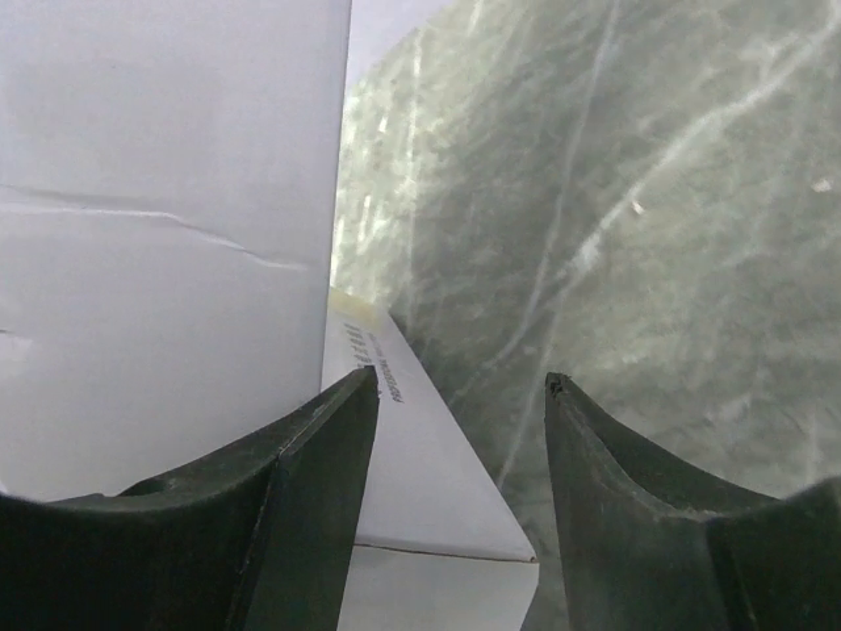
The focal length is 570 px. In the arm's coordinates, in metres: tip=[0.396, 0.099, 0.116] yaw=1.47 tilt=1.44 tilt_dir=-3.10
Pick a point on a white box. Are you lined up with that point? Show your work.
White box: pixel (155, 104)
Spot straight below the gripper: (671, 457)
Offset right in the picture: about -0.001 m
Offset up in the picture: about 0.040 m
Picture right, in the arm's axes = (cos(yaw), sin(yaw)) = (cos(1.47), sin(1.47)) = (0.101, 0.995)
Picture up, in the arm's axes = (-sin(yaw), cos(yaw)) = (-0.995, 0.101)
Move = offset right * picture right + offset up * picture up = -0.001 * (0.101, 0.995) + 0.040 * (-0.995, 0.101) = (-0.040, 0.003) m
Goal = tip + move = (0.396, 0.099) + (-0.040, 0.003) = (0.356, 0.102) m
Length of the move = sqrt((-0.040)^2 + 0.003^2) = 0.040 m
Lined up (within 0.02 m)? 0.040 >= 0.02, so no
